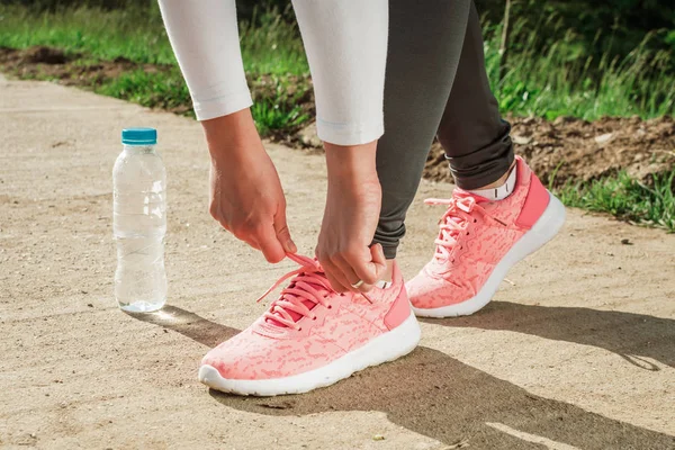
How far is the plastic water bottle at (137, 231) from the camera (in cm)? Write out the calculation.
Edges: (138, 128), (140, 312)
Actual size parallel to the image plane ~ 22.7 cm
Size in the image = sqrt((140 - 138)**2 + (312 - 128)**2) = 184 px
Focal length ~ 1550 px
Depth = focal length * actual size / size in the image = 1550 * 22.7 / 184 = 191.2 cm
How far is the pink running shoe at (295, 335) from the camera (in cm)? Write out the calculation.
Edges: (198, 374), (406, 291)
Actual size parallel to the image plane ~ 23.2 cm
Size in the image = sqrt((406 - 198)**2 + (374 - 291)**2) = 224 px
Depth = focal length * actual size / size in the image = 1550 * 23.2 / 224 = 160.5 cm
